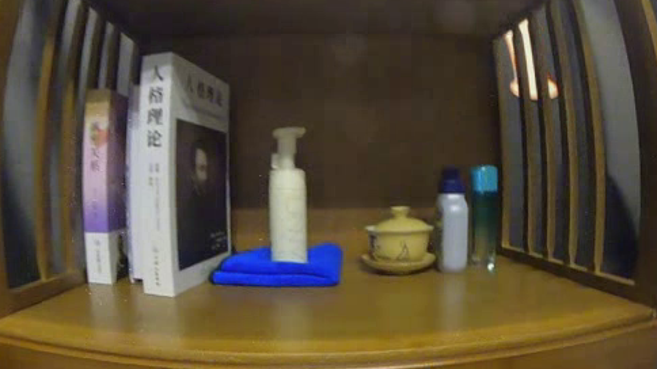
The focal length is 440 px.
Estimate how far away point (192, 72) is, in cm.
50.2
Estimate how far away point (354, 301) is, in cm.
41.3
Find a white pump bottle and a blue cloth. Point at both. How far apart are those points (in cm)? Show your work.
White pump bottle: pixel (287, 193), depth ≈ 59.2 cm
Blue cloth: pixel (251, 267), depth ≈ 50.5 cm
Difference across the image ≈ 10.5 cm
Depth difference = 59.2 − 50.5 = 8.7 cm
Total distance = √(difference across the image² + depth difference²) = √(10.5² + 8.7²) = 13.6 cm
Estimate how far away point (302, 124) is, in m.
0.701
